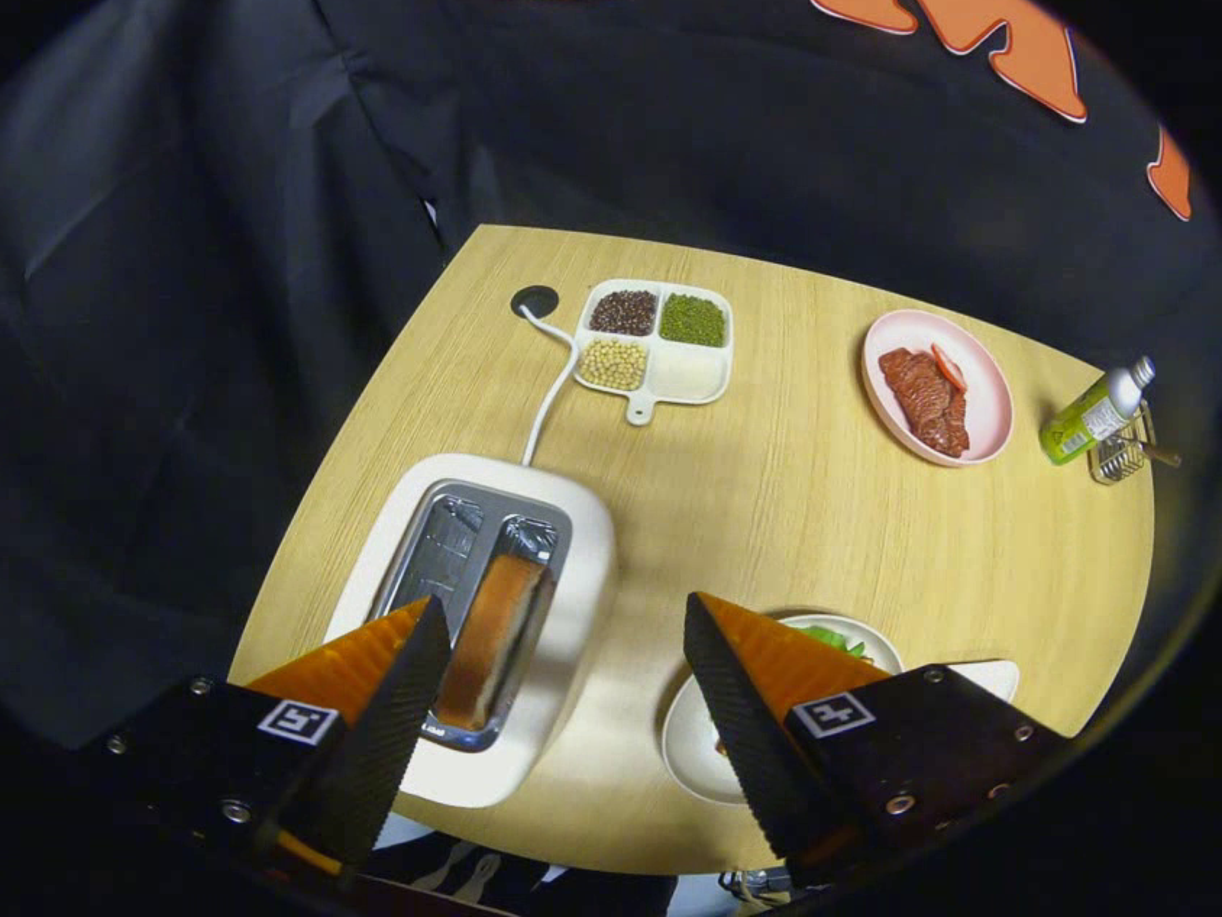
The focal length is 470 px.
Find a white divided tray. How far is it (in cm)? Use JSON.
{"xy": [656, 344], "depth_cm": 47.0}
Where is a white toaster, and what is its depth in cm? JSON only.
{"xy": [575, 597], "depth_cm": 20.7}
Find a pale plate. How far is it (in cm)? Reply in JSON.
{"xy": [691, 743], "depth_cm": 26.3}
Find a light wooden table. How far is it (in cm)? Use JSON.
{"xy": [786, 510], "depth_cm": 37.7}
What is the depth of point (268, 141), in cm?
50.2
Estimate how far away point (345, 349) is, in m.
0.828
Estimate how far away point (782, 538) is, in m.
0.363
